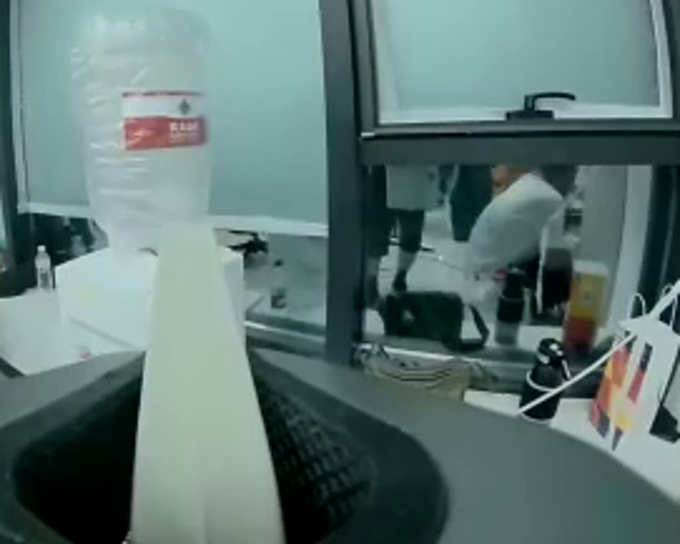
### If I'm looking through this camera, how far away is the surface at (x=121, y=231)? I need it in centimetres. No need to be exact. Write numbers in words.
sixty centimetres

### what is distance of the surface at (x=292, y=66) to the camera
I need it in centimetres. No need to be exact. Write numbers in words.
one hundred centimetres

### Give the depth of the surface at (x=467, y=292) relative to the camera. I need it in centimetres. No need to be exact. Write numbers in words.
one hundred thirty-one centimetres

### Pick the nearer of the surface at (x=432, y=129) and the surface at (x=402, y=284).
the surface at (x=432, y=129)

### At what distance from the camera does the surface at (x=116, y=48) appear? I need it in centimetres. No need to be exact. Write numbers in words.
forty-six centimetres

